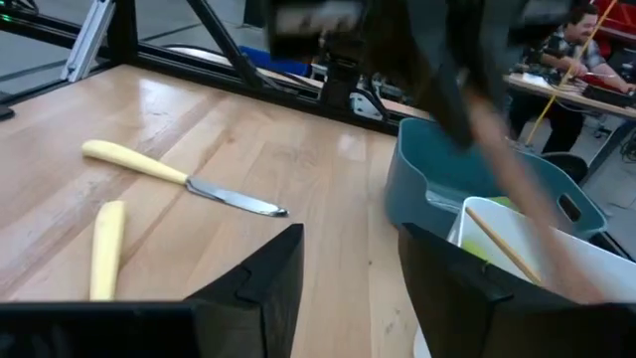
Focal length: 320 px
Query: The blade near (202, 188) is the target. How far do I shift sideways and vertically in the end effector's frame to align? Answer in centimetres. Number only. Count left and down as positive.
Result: [12.7, 6.4]
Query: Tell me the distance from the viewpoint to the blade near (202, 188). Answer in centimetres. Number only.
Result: 31.8
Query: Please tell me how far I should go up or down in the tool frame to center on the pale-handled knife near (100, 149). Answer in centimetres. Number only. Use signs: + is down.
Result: 2.7
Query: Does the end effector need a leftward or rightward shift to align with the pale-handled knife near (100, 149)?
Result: left
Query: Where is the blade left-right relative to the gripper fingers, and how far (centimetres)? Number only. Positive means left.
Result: 12.7
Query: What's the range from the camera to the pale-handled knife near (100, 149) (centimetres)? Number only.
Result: 31.4
